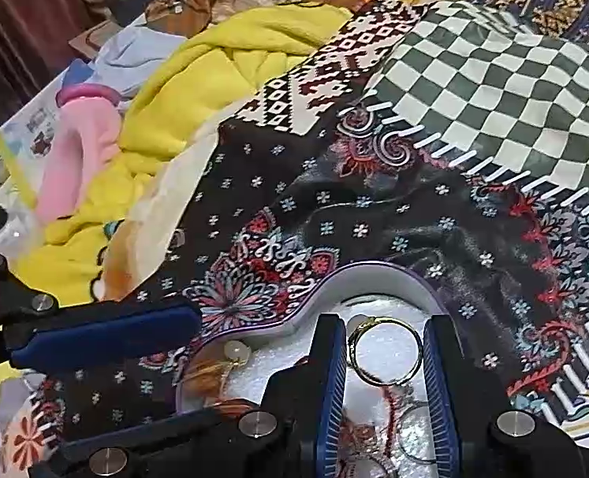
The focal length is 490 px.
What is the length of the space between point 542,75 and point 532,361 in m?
0.155

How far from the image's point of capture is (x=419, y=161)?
0.235 metres

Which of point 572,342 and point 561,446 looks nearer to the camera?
point 561,446

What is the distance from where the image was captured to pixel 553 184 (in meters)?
0.199

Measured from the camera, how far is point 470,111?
0.239 metres

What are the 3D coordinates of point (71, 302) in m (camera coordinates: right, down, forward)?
(-0.194, 0.056, 0.388)

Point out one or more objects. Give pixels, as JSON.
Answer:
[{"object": "gold ring", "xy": [389, 383]}]

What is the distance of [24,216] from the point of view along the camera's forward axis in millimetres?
474

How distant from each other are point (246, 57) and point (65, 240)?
24.4 centimetres

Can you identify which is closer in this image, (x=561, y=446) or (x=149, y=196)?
(x=561, y=446)

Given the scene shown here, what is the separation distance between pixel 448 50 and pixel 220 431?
0.251 m

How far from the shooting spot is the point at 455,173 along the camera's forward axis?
0.747 feet

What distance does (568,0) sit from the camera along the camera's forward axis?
0.358 m

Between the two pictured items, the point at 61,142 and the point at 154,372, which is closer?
the point at 154,372

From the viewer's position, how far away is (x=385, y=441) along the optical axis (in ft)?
0.495

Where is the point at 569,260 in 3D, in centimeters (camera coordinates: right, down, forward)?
(11.6, 1.0, 18.5)

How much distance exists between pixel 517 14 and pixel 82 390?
1.379ft

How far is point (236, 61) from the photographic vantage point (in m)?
0.419
